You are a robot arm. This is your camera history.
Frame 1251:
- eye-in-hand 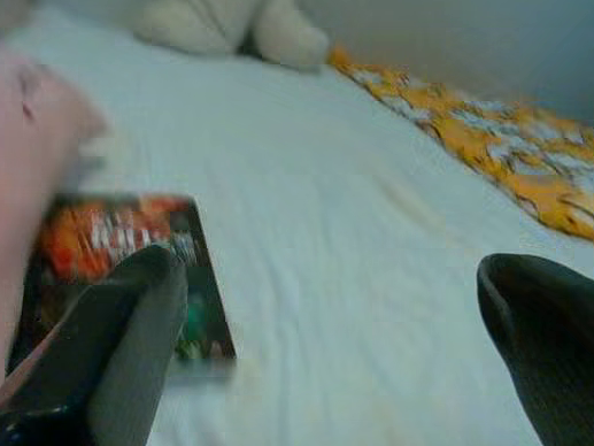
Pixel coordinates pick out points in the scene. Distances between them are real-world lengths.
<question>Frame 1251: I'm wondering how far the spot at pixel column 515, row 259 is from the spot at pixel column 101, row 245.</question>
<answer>~32.6 centimetres</answer>
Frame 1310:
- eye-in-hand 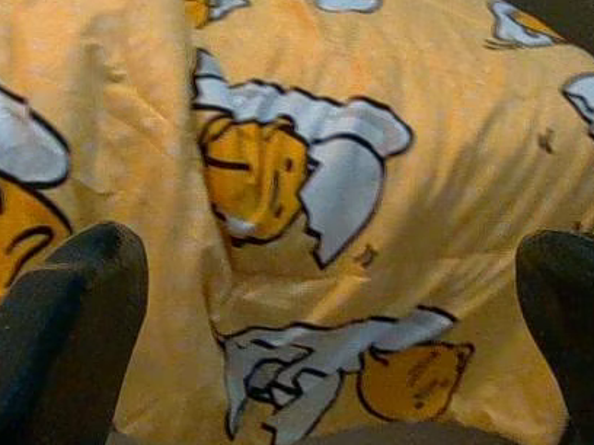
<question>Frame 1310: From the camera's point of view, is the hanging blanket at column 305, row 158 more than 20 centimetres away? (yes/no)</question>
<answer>yes</answer>
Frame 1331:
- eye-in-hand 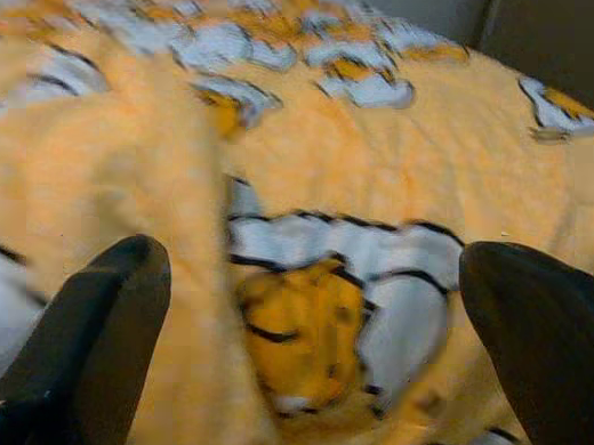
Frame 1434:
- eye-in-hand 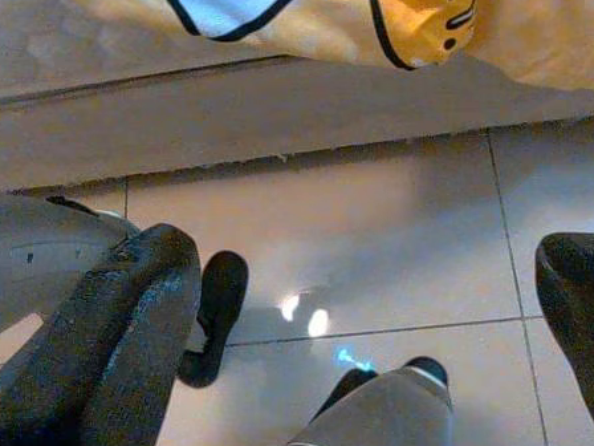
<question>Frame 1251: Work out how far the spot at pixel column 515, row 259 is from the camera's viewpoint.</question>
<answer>It's about 9.5 centimetres away.</answer>
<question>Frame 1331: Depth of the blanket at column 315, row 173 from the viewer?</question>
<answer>Somewhere near 39.1 centimetres.</answer>
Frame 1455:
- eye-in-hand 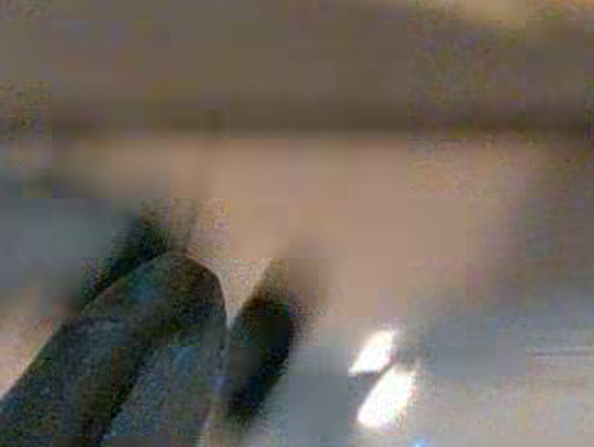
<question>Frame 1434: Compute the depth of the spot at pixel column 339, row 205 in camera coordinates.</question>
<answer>It's about 72.9 centimetres away.</answer>
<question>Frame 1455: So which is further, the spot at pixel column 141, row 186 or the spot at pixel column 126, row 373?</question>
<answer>The spot at pixel column 141, row 186, by depth.</answer>
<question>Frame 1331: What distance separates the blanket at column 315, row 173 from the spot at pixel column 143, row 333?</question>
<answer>Straight line: 31.3 centimetres.</answer>
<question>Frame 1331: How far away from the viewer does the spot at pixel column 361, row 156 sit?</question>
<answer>41.6 centimetres.</answer>
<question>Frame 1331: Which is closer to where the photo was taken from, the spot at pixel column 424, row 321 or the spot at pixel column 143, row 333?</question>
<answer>The spot at pixel column 143, row 333.</answer>
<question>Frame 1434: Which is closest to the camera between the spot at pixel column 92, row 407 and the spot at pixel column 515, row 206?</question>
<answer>The nearer one is the spot at pixel column 92, row 407.</answer>
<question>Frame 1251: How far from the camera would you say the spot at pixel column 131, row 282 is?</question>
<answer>Somewhere near 7.7 centimetres.</answer>
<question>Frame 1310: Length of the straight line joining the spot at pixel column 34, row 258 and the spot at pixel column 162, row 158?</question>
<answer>About 11.4 centimetres apart.</answer>
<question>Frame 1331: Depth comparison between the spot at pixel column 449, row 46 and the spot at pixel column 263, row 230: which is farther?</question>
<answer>My answer is the spot at pixel column 449, row 46.</answer>
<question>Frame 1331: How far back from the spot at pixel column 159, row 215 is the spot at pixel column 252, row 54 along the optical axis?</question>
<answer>by 35.1 centimetres</answer>
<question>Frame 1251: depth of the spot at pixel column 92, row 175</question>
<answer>The spot at pixel column 92, row 175 sits about 47.7 centimetres away.</answer>
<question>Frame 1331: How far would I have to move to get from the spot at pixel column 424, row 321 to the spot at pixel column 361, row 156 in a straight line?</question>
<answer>Looks like 15.1 centimetres.</answer>
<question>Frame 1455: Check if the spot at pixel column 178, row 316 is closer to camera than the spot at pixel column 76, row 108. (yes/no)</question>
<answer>yes</answer>
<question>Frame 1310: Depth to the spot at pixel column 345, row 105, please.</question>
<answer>Roughly 52.2 centimetres from the viewpoint.</answer>
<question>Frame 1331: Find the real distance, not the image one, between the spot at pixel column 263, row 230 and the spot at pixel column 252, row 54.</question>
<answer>Straight line: 40.6 centimetres.</answer>
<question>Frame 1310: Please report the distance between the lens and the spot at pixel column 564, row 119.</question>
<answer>Looks like 58.8 centimetres.</answer>
